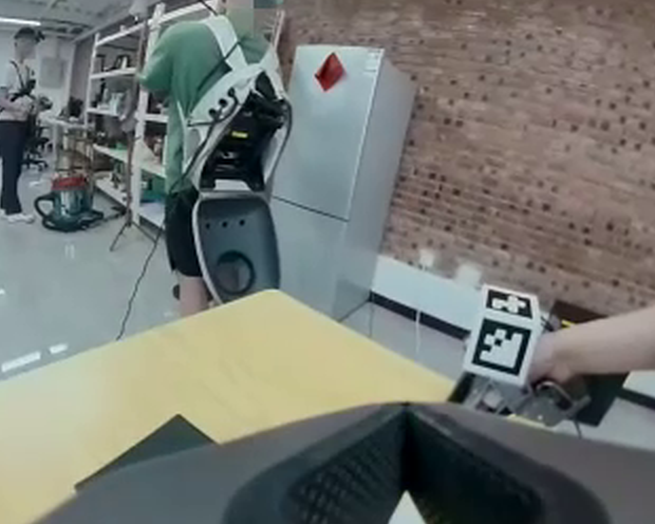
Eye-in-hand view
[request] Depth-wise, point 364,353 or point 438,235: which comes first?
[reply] point 364,353
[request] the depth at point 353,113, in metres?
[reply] 1.41
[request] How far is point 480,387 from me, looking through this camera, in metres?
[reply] 0.29
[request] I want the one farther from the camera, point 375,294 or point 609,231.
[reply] point 375,294
